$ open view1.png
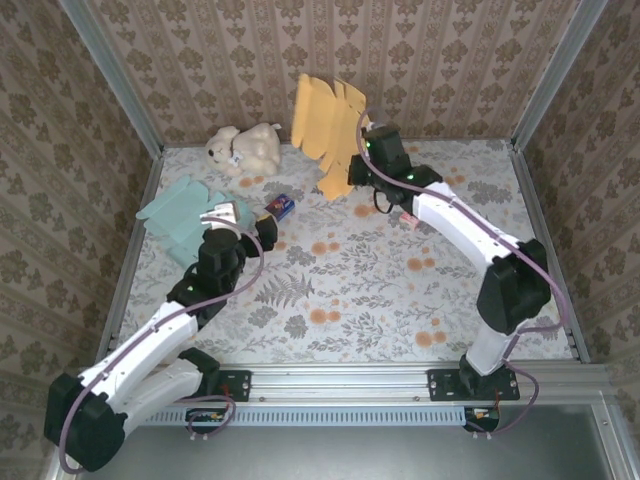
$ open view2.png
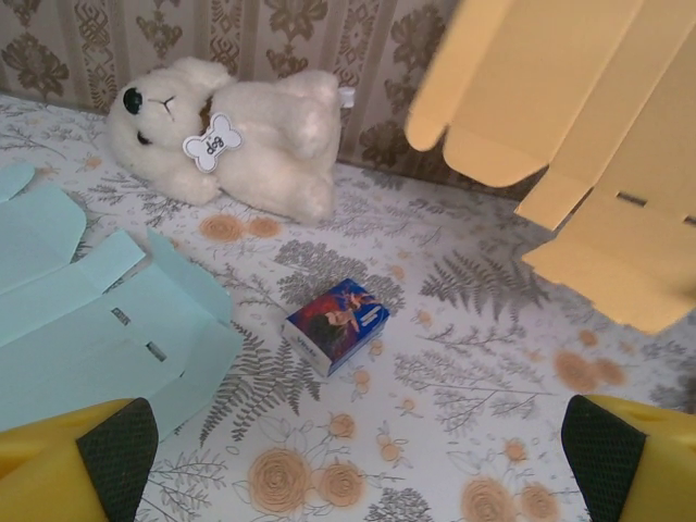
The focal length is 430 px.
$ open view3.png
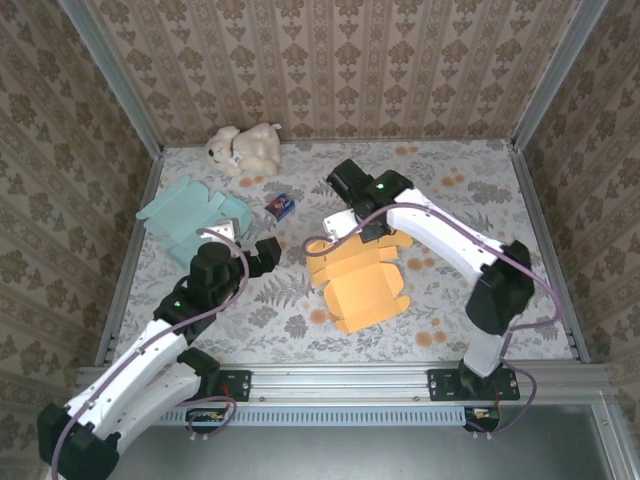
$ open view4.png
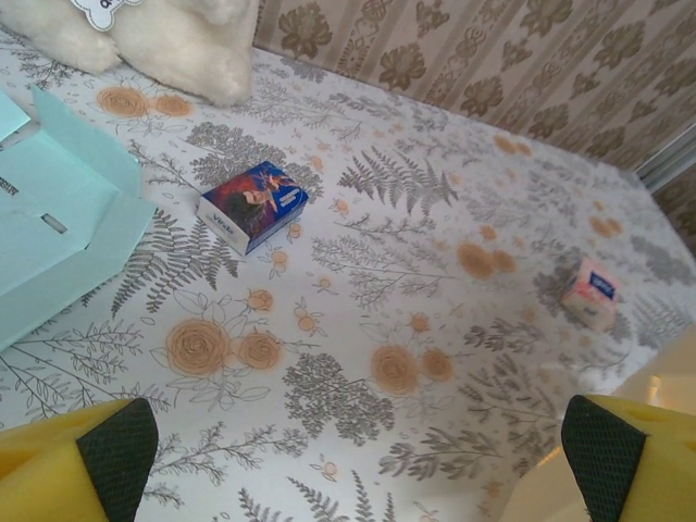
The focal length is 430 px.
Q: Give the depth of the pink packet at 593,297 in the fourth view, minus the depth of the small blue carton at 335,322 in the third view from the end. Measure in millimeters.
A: 115 millimeters
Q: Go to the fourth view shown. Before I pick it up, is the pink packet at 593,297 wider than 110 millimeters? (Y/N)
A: N
